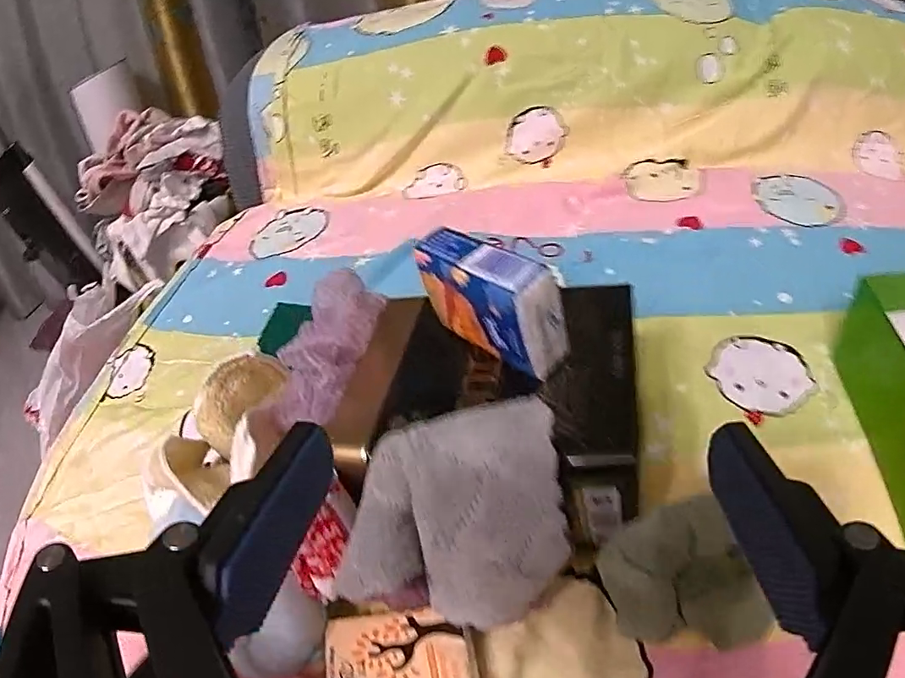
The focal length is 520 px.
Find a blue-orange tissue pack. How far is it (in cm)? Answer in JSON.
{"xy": [499, 311], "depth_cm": 21.5}
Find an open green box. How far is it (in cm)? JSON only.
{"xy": [888, 396], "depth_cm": 24.7}
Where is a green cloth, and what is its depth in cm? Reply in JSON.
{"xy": [660, 573], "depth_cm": 20.0}
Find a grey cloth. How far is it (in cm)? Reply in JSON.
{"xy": [474, 514], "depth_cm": 18.4}
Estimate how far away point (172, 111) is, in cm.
100.3
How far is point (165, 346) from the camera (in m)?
0.422
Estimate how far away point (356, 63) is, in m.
0.591
